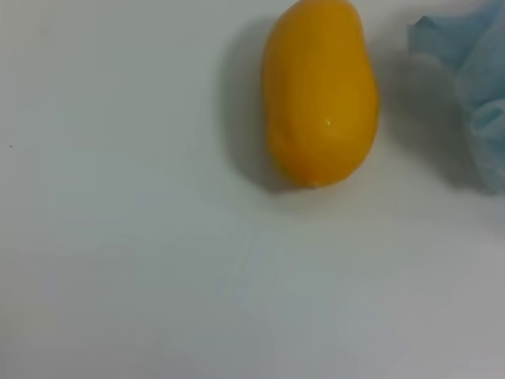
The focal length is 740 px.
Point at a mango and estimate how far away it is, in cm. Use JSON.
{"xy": [319, 90], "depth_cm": 29.5}
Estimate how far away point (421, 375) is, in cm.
28.5
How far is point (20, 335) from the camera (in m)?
0.295
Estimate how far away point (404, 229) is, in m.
0.315
